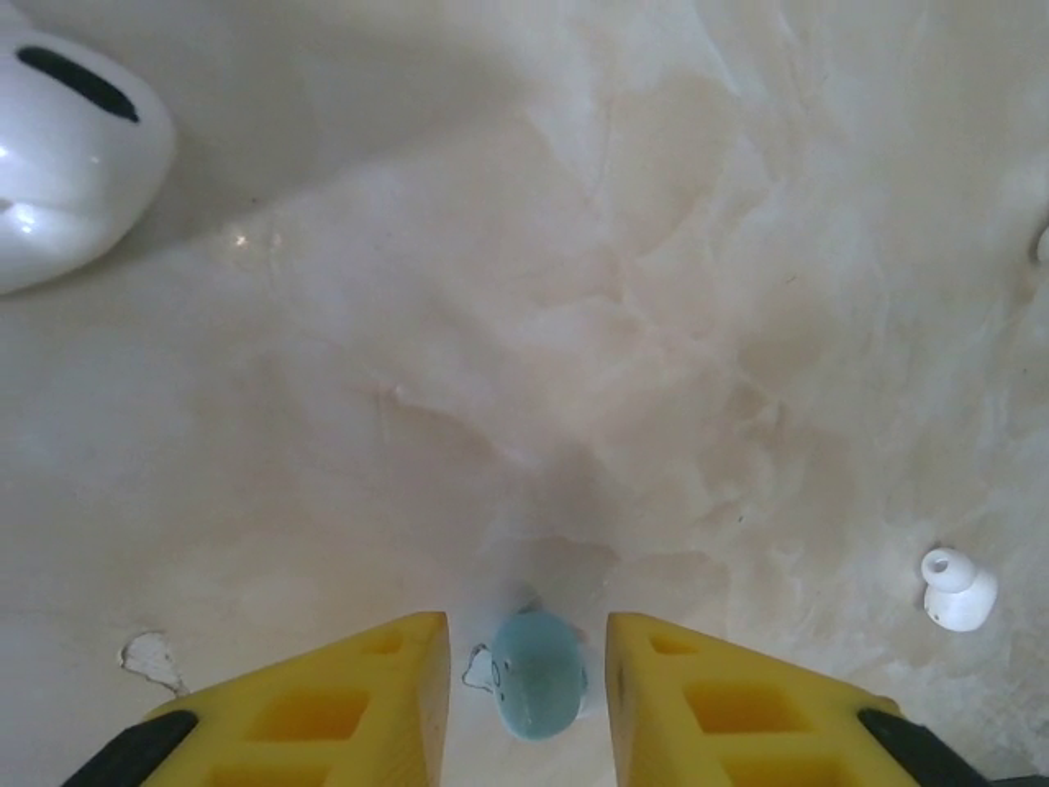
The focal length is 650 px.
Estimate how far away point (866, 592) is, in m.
0.169
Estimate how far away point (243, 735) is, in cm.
6.1
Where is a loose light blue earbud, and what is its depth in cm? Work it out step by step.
Position in the image: (538, 673)
Edges: (539, 610), (539, 740)
Apparent size = 740 - 610 = 130 px
Physical size ≈ 2.1 cm
Distance from the camera = focal length * physical size / apparent size = 650 * 2.1 / 130 = 10.5 cm
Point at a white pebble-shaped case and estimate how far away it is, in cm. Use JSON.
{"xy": [66, 156], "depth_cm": 5.1}
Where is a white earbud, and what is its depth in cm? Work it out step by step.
Position in the image: (958, 591)
Edges: (959, 551), (959, 632)
Apparent size = 632 - 551 = 81 px
Physical size ≈ 2.3 cm
Distance from the camera = focal length * physical size / apparent size = 650 * 2.3 / 81 = 18.5 cm
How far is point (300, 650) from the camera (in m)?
0.092
